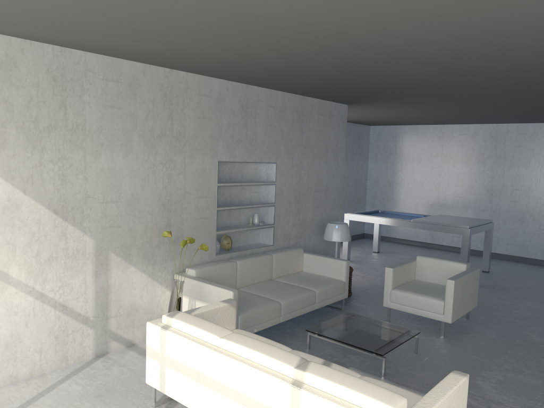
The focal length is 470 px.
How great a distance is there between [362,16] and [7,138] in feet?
8.30

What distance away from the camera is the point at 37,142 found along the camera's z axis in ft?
11.4

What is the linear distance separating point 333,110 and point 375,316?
108 inches

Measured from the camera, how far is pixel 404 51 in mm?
3281

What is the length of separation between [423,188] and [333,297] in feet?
17.2

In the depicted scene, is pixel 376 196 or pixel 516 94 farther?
pixel 376 196

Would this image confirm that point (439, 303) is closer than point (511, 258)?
Yes

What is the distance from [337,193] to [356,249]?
2876 mm

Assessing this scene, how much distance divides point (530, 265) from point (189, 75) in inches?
274

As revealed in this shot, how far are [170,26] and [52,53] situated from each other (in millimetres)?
1194

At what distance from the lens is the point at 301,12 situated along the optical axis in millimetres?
2484

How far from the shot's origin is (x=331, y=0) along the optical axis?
7.49 ft

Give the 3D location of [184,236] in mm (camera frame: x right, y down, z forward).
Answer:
(-856, 313, 4586)

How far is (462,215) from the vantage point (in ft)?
30.0

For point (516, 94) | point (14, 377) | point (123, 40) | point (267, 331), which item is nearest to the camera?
point (123, 40)

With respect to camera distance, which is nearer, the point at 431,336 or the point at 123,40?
the point at 123,40

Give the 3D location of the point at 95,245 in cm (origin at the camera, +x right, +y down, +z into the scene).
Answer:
(-146, 34, 389)

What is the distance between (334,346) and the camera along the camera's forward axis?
173 inches

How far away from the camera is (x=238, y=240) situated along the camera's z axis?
5482 mm

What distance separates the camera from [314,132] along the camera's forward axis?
6050 millimetres

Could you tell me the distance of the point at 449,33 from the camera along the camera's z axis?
277cm

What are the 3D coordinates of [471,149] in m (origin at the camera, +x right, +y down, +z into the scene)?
(3.80, -1.05, 8.98)

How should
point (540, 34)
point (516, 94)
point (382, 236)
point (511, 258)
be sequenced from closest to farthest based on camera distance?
point (540, 34) → point (516, 94) → point (511, 258) → point (382, 236)
